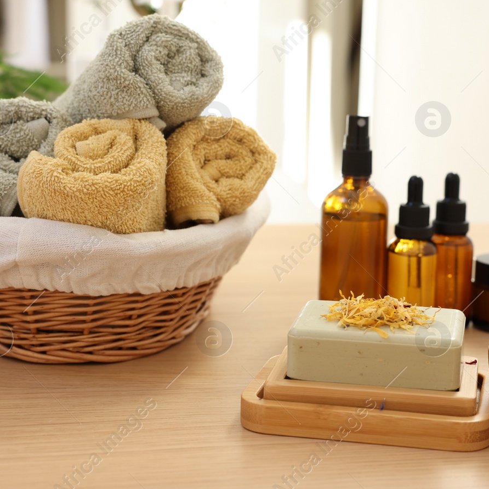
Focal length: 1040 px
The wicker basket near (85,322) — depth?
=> 0.653 meters.
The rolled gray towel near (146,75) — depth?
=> 0.658 meters.
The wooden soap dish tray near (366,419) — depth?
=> 0.575 meters.
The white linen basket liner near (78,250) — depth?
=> 0.607 meters.
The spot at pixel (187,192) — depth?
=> 0.666 meters.
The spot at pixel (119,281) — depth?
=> 0.627 meters.
